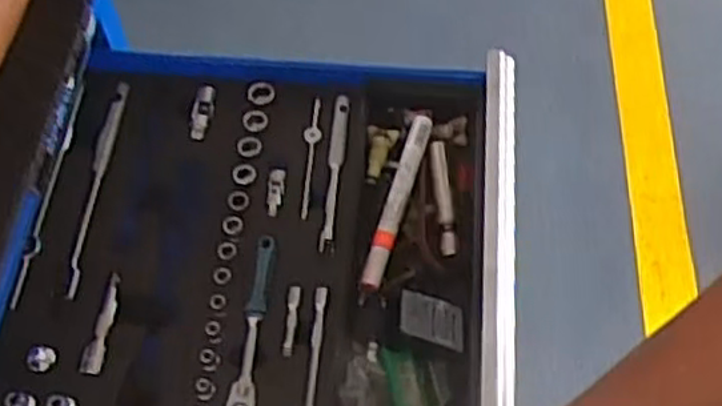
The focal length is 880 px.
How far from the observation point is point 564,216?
2239mm

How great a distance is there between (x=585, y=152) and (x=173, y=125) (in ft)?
5.507

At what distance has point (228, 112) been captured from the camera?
676mm

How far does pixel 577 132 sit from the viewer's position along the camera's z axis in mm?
2198

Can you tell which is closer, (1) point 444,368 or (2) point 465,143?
(1) point 444,368

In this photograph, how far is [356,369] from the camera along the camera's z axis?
0.584 m

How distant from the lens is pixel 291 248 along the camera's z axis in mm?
610

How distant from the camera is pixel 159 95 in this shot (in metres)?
0.687

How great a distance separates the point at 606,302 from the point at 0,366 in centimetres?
198.3

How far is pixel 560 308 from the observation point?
90.79 inches

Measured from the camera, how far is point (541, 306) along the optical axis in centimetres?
230.3

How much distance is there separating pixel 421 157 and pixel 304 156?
0.285ft

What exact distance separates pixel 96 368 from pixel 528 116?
5.686 ft

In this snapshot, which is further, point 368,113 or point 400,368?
point 368,113

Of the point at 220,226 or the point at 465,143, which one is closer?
the point at 220,226

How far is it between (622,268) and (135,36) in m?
1.544

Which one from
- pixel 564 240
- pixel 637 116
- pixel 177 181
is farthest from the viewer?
pixel 564 240

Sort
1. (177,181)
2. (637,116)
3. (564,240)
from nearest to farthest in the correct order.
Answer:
(177,181) → (637,116) → (564,240)

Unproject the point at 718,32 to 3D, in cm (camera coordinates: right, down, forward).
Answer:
(77.7, -37.0, 187.5)

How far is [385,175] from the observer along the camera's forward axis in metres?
0.669

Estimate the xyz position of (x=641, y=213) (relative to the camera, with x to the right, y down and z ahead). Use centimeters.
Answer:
(53.3, 2.0, 164.7)

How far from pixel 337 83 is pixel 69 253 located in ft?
0.757

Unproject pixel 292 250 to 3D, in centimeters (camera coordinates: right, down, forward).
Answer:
(-4.7, 3.3, 61.0)
